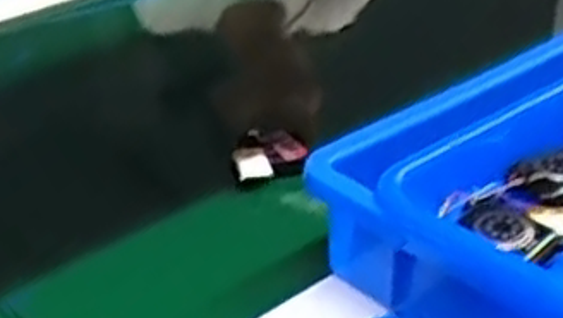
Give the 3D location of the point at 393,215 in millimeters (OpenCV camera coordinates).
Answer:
(48, 24, 426)

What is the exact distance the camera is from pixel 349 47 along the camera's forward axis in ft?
5.176

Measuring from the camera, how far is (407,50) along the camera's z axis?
1.551m

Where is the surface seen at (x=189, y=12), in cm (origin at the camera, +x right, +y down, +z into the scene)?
(-13.2, -20.8, 141.4)

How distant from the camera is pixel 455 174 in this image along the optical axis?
51.4 cm

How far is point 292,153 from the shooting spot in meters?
0.582

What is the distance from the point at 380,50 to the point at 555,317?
3.972ft

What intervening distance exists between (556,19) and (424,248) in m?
1.039

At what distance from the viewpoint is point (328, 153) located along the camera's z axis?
1.508 ft

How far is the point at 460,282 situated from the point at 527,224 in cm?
4.5

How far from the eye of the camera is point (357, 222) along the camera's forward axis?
44.2cm

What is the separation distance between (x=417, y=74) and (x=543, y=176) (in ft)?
3.683

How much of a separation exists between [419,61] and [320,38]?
15.8 centimetres

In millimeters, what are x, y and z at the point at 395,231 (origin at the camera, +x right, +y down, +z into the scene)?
(49, 31, 426)

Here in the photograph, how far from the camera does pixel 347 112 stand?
5.439 ft

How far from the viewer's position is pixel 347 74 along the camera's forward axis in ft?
5.300

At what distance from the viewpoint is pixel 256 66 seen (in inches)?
61.66
